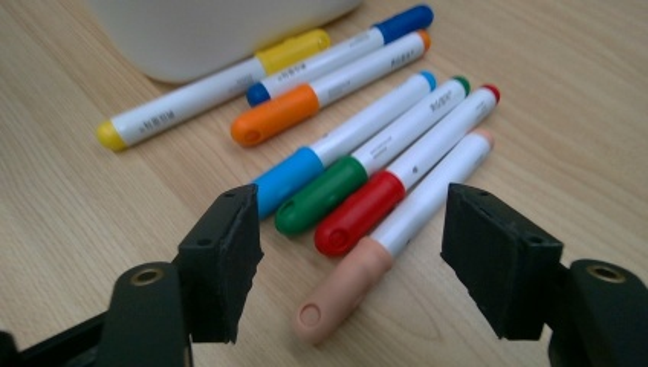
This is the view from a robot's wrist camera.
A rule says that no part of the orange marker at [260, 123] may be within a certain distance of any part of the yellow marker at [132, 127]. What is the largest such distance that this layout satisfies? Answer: 0.8 inches.
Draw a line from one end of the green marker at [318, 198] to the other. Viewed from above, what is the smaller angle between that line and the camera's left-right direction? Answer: 42 degrees.
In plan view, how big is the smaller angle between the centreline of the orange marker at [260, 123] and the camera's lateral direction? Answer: 36 degrees.
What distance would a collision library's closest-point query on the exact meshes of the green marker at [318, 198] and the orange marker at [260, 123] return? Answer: 1.1 inches.
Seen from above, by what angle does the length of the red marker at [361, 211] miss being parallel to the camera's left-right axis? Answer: 43 degrees.
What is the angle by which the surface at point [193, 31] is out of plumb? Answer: 1 degree.
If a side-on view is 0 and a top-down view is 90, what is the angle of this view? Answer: 62 degrees.
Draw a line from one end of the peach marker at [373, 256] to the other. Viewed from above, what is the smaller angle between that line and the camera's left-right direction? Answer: 46 degrees.
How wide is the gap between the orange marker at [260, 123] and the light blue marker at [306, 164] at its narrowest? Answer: 0.6 inches.
